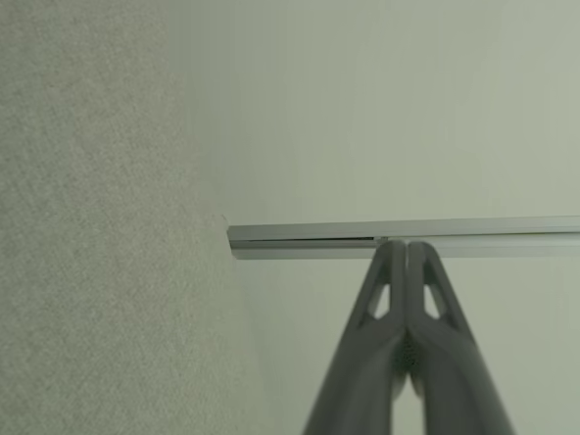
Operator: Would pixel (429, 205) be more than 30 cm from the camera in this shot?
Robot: Yes
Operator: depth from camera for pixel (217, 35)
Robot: About 67 cm from the camera.
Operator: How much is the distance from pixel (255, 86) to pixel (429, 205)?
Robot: 30 cm or so.
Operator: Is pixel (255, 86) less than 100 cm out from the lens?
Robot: Yes
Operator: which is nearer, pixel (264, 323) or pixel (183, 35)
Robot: It looks like pixel (183, 35) is nearer.
